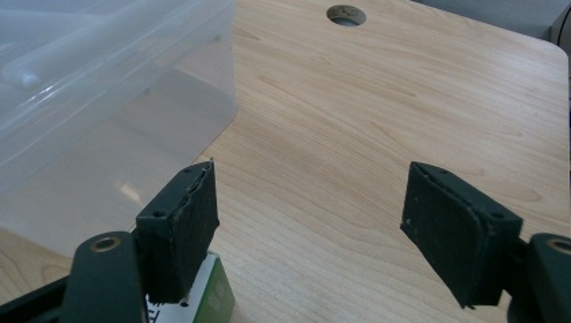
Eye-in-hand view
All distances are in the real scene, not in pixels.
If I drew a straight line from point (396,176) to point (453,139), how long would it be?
About 7.2 cm, straight-line.
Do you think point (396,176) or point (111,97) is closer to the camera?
Closer: point (111,97)
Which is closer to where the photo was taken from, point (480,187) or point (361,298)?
The nearer one is point (361,298).
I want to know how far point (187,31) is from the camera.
Estimated at 15.6 cm.
